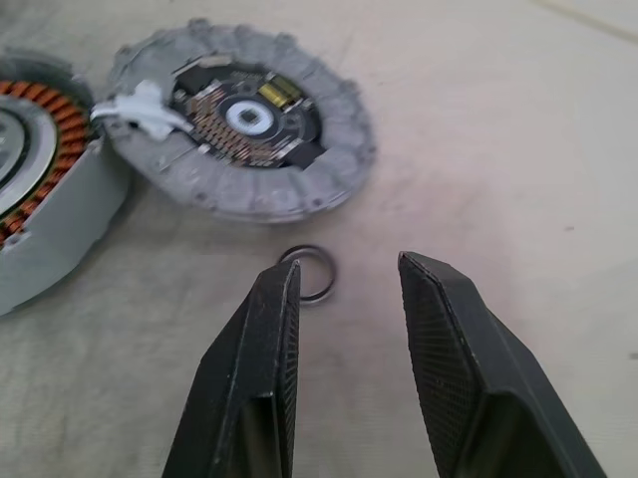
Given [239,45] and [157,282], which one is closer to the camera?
[157,282]

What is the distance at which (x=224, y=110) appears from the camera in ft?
0.461

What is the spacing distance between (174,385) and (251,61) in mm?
123

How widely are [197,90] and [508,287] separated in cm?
12.8

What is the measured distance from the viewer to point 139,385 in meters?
0.109

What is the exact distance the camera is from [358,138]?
0.154m

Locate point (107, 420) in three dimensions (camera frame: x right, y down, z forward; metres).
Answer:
(-0.057, 0.050, 0.105)

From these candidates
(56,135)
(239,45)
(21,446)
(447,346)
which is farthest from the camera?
(239,45)

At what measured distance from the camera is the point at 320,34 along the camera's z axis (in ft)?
0.637

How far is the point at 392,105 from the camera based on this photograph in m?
0.168

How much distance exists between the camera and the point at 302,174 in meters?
0.135

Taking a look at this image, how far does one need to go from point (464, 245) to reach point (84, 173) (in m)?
0.124

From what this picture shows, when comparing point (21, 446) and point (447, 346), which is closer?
point (447, 346)

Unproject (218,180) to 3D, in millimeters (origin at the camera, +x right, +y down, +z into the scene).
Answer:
(-30, -18, 120)

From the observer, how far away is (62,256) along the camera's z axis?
11.5 centimetres

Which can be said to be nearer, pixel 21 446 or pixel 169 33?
pixel 21 446

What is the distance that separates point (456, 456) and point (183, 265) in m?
0.095

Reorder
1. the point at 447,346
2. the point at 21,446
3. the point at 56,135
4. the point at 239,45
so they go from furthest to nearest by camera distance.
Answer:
the point at 239,45, the point at 56,135, the point at 21,446, the point at 447,346

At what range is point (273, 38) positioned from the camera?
167mm

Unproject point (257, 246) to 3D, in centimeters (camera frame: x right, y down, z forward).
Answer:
(-2.0, 0.3, 13.2)

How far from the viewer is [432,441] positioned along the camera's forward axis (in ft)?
0.241

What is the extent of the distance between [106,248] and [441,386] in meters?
0.112

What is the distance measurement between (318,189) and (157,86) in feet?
0.211
